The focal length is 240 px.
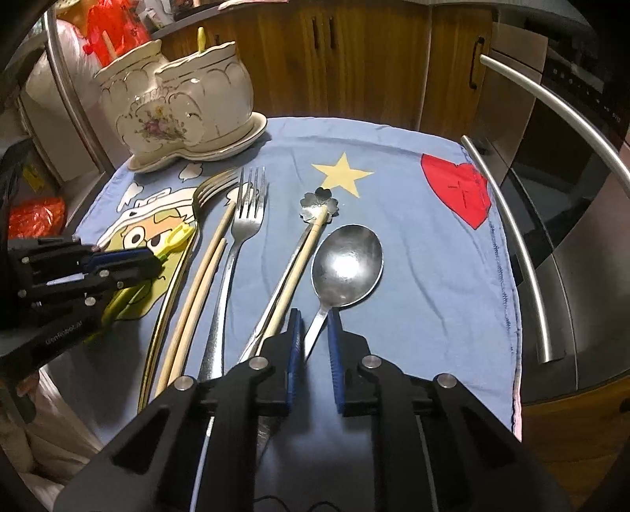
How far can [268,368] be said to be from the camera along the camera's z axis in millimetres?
76

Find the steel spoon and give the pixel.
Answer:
(349, 266)

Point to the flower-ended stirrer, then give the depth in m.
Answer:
(319,203), 0.174 m

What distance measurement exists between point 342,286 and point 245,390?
83mm

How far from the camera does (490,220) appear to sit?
155mm

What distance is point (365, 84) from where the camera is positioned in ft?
2.61

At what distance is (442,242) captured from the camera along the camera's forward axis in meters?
0.15

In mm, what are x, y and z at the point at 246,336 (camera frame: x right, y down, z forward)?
(-37, 44, 127)

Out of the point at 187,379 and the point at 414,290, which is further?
the point at 414,290

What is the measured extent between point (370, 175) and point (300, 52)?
2.988ft

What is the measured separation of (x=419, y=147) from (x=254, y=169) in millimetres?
166

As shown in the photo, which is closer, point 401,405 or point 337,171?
point 401,405

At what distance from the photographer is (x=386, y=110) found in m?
0.88

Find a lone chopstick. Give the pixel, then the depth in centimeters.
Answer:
(293, 276), 14.1 centimeters

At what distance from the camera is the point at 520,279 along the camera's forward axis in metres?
0.30

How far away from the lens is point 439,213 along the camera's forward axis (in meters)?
0.16

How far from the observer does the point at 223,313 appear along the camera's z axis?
136mm

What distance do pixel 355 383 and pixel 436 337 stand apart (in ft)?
0.22

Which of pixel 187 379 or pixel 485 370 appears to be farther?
pixel 485 370

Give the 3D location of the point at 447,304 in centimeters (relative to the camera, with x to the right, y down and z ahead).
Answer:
(7.9, 2.7, 12.4)
